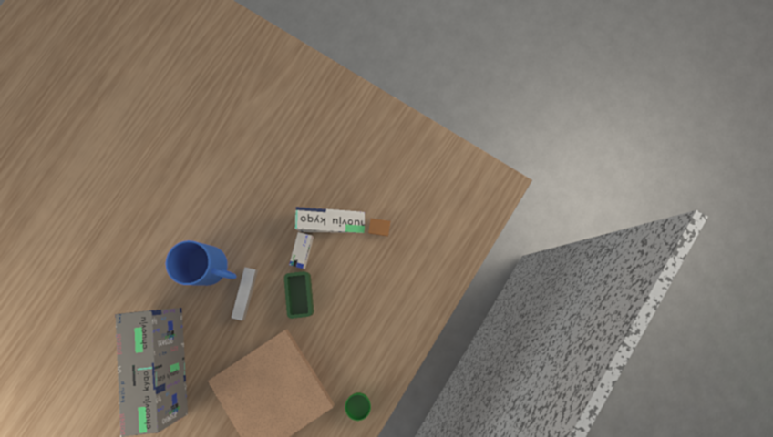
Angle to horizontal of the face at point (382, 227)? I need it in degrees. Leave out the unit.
0

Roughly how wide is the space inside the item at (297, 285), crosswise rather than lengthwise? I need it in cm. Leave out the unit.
3.5

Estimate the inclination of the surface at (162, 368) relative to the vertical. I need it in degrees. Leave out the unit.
0

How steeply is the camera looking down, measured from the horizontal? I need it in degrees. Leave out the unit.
82

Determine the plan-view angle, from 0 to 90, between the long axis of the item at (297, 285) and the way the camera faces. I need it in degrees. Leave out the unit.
6

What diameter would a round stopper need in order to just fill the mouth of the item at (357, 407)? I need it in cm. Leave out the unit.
4.6

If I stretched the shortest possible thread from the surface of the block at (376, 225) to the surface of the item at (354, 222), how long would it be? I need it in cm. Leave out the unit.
0.9

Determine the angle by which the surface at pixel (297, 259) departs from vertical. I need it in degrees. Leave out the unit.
90

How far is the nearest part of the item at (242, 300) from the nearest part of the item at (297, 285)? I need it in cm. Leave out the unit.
6.0

